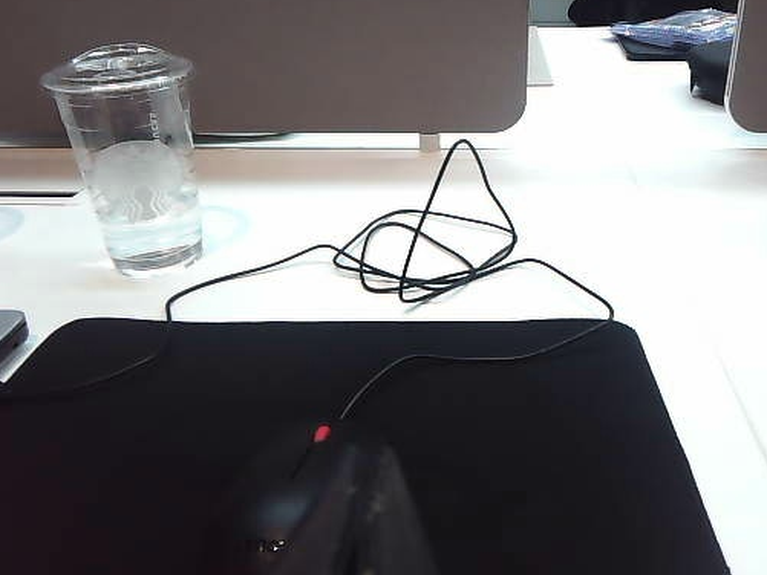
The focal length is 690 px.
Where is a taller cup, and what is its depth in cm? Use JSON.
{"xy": [120, 94], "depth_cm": 44.3}
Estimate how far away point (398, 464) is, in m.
0.33
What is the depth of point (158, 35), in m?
0.70
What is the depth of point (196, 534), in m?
0.29
